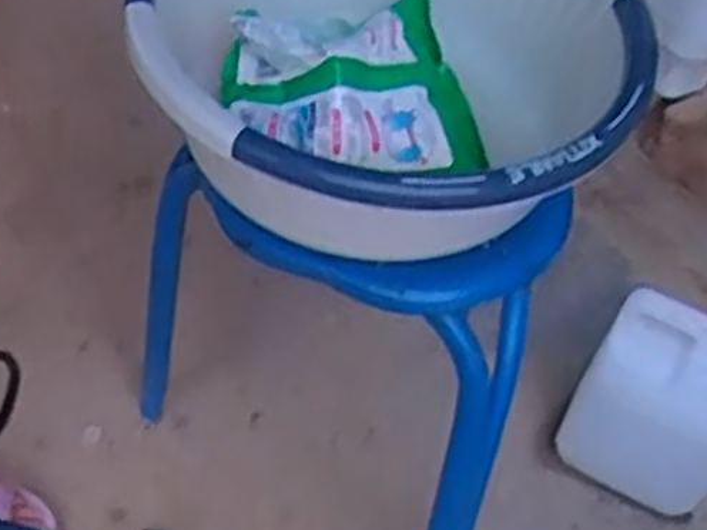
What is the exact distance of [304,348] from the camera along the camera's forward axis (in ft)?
3.92

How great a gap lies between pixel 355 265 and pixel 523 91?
8.79 inches

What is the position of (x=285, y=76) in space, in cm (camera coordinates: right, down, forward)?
(-5.0, -13.6, 77.6)

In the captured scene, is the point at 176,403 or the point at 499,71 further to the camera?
the point at 176,403

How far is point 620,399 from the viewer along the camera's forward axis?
3.441 feet

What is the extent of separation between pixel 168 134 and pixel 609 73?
82.7 centimetres

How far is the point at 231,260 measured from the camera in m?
1.25

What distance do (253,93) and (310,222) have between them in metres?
0.13

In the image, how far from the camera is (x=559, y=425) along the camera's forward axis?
44.52 inches

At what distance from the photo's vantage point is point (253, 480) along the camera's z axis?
1088 mm

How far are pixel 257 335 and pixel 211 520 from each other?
0.777 ft

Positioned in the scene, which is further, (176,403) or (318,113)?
(176,403)

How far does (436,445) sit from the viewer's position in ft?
3.64

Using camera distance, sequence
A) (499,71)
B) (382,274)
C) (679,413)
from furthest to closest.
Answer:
(679,413), (499,71), (382,274)

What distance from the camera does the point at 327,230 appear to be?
707 mm

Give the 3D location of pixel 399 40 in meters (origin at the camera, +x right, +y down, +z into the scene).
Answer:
(0.034, -0.170, 0.825)

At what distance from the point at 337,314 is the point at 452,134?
1.528ft

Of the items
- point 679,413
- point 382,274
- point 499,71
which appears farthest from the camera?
point 679,413

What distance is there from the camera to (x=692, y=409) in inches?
39.53

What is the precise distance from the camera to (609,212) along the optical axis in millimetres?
1371

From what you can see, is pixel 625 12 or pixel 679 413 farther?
pixel 679 413

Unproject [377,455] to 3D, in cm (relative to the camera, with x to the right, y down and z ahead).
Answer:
(2.4, 20.0, 111.3)

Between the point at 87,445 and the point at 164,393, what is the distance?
111mm
